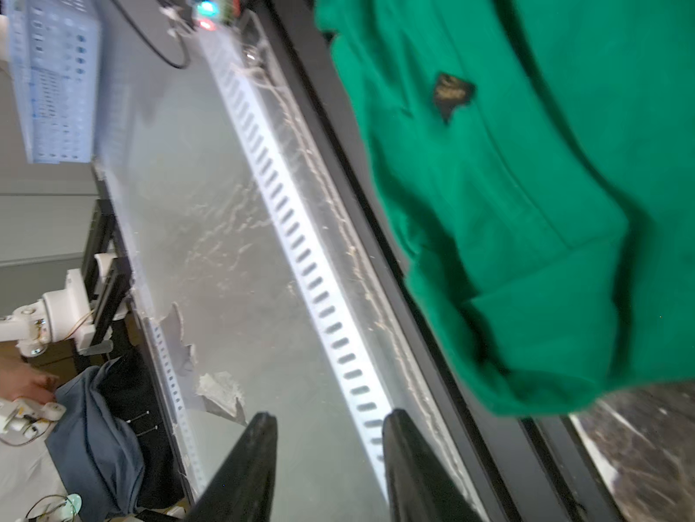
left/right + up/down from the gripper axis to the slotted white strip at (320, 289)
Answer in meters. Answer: Left: 0.008 m and down: 0.027 m.
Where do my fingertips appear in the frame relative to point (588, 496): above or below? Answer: Above.
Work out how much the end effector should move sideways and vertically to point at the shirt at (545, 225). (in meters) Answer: Right: 0.072 m and up: 0.053 m.
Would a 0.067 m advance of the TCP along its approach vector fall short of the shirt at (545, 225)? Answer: No.
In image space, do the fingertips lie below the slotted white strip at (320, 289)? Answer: Yes.
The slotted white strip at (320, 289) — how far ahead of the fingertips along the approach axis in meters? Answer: 0.121 m.
